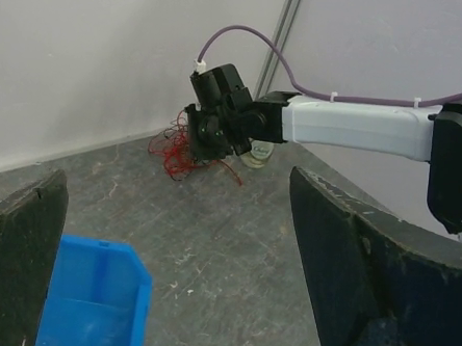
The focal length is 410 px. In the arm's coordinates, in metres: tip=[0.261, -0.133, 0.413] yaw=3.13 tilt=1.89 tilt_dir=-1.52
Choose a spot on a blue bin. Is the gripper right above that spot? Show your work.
Blue bin: at (97, 303)
Spot straight below the gripper: below the picture
Error right in the picture ≈ -0.040 m
Error up in the picture ≈ 0.216 m
Picture right, in the arm's axes = (cos(yaw), sin(yaw)) = (cos(3.13), sin(3.13)) = (-1.000, 0.012)
Picture up, in the arm's axes = (-sin(yaw), cos(yaw)) = (-0.012, -1.000)
Move = error right × picture right + error up × picture up = -0.040 × (-1.000, 0.012) + 0.216 × (-0.012, -1.000) = (0.037, -0.216) m
Target = tip + move = (0.261, -0.133) + (0.037, -0.216) = (0.298, -0.349) m
Length of the move = √(0.037² + (-0.216)²) = 0.219 m
Lined up (within 0.02 m)? 0.219 ≥ 0.02, so no
